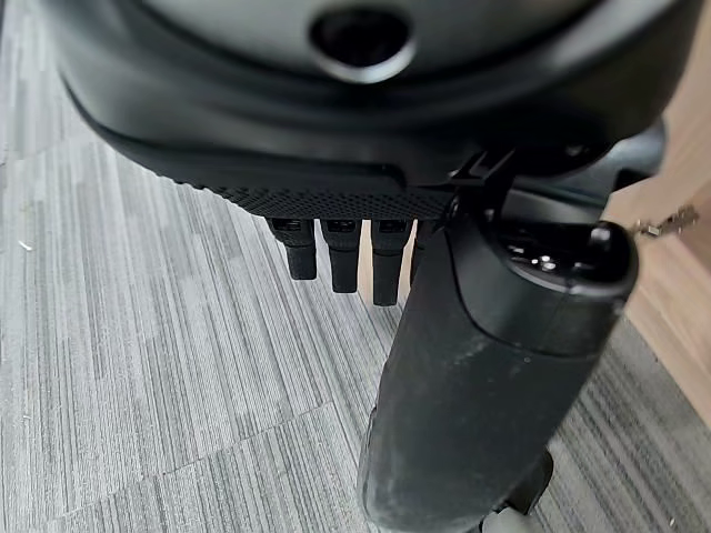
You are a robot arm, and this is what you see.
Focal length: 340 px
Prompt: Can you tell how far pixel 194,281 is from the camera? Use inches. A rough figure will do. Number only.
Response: 28

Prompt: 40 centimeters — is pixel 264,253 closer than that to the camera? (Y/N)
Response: N

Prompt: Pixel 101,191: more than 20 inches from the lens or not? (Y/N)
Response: Y

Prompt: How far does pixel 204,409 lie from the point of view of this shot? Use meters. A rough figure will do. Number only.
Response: 0.61

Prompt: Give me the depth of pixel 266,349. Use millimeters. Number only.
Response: 638

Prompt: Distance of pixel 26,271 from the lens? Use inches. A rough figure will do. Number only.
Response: 31

